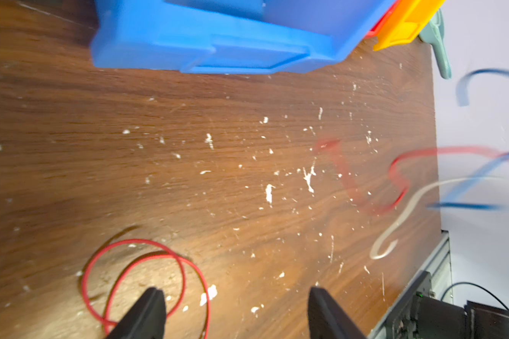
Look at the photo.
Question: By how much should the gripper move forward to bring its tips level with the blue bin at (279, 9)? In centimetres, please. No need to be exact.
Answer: 16 centimetres

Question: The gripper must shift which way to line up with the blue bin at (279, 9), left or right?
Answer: right

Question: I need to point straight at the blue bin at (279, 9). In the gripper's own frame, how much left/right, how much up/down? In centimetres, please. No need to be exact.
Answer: 4 centimetres right, 9 centimetres up

